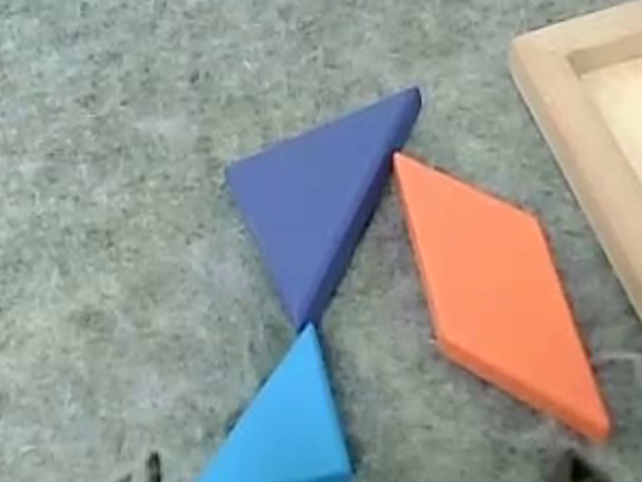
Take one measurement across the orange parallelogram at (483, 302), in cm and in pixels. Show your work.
Actual size ≈ 2.7 cm
Opposite edges: (430, 321), (558, 276)
Size in pixels = sqrt((558 - 430)^2 + (321 - 276)^2) = 136 px
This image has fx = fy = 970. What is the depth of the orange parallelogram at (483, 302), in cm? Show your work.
Distance = focal length * actual size / size in pixels = 970 * 2.7 / 136 = 19.3 cm
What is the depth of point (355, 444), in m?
0.19
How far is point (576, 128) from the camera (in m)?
0.21
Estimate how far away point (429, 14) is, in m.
0.24
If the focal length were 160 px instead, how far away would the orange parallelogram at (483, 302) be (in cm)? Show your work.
Distance = focal length * actual size / size in pixels = 160 * 2.7 / 136 = 3.2 cm
